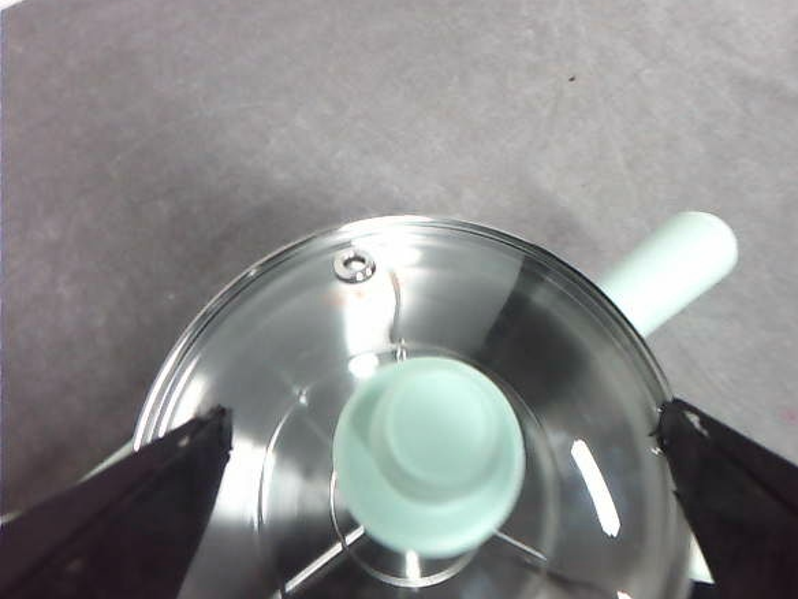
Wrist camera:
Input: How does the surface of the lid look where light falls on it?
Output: It is shiny, with bright white reflections.
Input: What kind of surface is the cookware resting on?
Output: A plain grey surface
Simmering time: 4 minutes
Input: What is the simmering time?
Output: 4 minutes
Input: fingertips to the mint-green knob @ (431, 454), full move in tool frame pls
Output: 0.2 inches left; 0.6 inches down; 0.4 inches forward
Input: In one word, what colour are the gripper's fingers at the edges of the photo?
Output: Black
